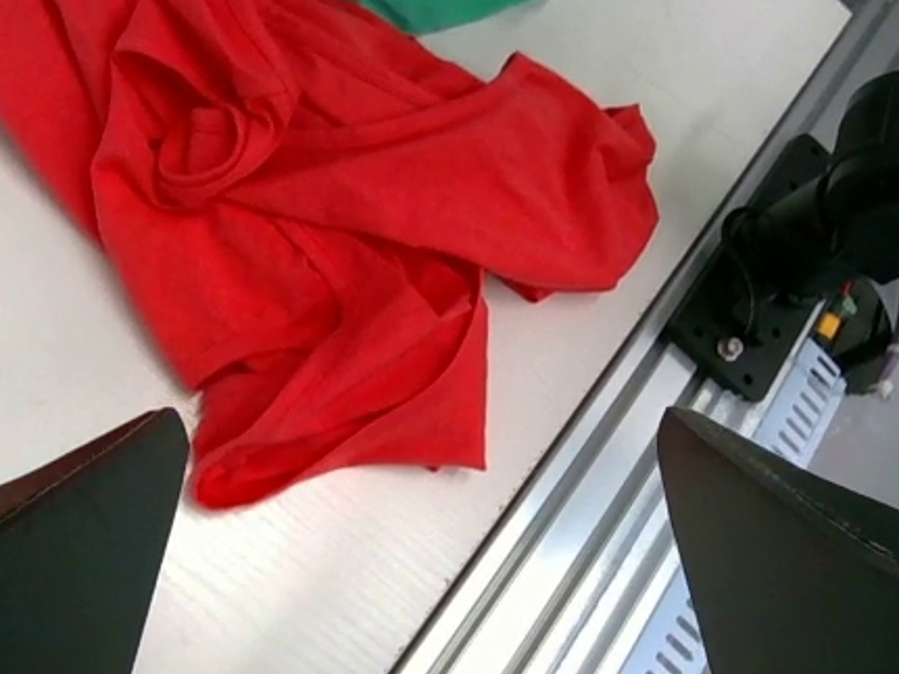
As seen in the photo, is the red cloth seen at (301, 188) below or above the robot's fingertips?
In the photo, the red cloth seen at (301, 188) is above the robot's fingertips.

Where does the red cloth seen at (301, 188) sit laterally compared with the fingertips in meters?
My estimate is 0.055 m left.

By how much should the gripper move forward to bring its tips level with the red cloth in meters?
Roughly 0.200 m.

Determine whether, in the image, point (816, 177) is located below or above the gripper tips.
Point (816, 177) appears above the gripper tips in the image.

